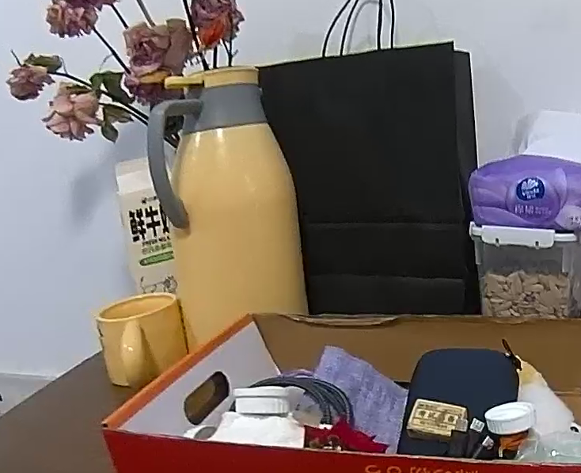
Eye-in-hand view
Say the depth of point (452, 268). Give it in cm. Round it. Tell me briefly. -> About 63 cm.
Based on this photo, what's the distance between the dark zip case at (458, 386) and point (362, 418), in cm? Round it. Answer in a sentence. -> It comes to 9 cm.
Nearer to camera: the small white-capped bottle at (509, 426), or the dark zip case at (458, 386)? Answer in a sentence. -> The small white-capped bottle is closest.
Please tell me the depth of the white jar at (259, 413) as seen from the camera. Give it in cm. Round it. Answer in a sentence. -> The camera is 38 cm from the white jar at (259, 413).
